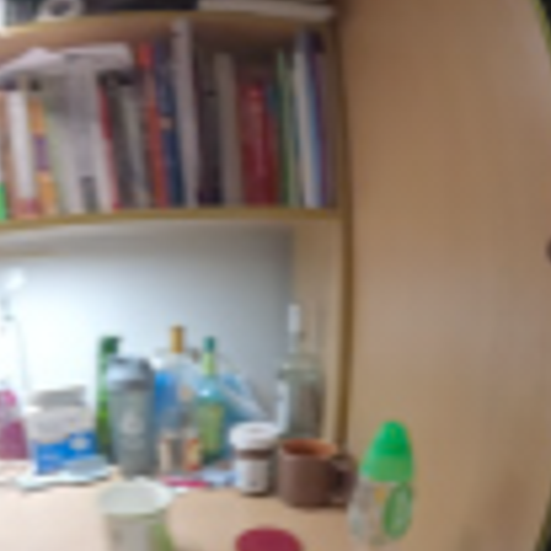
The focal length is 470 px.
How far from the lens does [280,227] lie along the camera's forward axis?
3.659 ft

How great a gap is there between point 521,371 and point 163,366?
620 mm

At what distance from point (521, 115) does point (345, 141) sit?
0.40 meters

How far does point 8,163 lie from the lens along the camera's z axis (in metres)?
0.65

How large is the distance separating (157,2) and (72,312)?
700 mm

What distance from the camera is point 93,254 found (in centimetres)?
100.8

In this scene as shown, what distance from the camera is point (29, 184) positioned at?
65.6 centimetres

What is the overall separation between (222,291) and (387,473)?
2.435ft

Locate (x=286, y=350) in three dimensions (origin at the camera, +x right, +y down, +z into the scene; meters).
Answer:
(0.027, 0.178, 1.126)

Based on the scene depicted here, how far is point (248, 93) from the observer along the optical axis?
0.77 m

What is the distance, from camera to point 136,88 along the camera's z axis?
0.71m

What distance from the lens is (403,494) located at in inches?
15.28

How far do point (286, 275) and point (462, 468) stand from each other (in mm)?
724

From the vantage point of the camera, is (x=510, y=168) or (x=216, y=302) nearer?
(x=510, y=168)

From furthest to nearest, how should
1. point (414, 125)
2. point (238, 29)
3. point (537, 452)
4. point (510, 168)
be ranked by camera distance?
point (238, 29), point (414, 125), point (510, 168), point (537, 452)

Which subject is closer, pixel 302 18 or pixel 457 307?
pixel 457 307

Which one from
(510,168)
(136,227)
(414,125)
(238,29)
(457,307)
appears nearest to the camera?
(510,168)

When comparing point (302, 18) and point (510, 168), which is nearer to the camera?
point (510, 168)

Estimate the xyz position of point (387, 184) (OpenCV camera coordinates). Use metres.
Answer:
(0.157, -0.132, 0.634)

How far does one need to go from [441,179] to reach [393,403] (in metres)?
0.31

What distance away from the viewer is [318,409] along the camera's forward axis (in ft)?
2.68

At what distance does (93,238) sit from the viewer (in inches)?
39.67

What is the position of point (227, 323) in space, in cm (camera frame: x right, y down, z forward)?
(-11.1, 11.1, 108.8)
